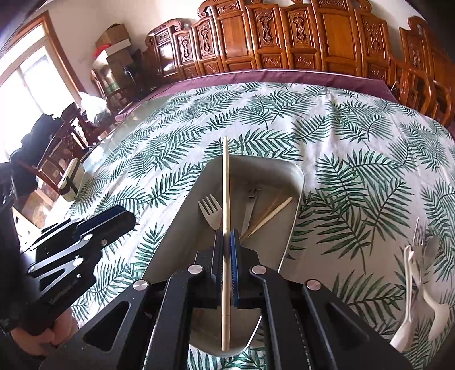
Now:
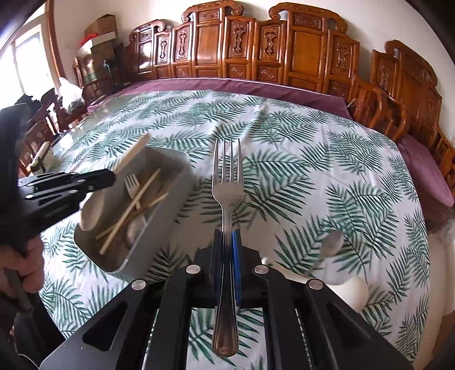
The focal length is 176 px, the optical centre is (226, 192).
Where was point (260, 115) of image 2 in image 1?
[333, 107]
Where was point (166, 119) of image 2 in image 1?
[223, 117]
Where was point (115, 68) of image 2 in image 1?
[136, 74]
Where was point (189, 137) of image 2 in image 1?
[265, 137]
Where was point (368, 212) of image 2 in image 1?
[450, 213]
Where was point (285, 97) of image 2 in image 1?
[331, 83]
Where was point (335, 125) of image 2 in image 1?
[401, 115]
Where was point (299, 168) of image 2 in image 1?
[394, 170]
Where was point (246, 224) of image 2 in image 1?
[368, 248]
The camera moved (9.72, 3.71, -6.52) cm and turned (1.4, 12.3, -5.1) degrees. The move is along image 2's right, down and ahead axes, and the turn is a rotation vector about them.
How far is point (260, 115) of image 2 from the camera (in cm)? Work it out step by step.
Match in image 1: (333, 107)
Lens distortion: too large to triangulate
Depth ≈ 42.9 cm
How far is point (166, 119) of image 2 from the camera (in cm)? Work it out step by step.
Match in image 1: (223, 117)
Lens distortion: too large to triangulate
Depth ≈ 45.5 cm
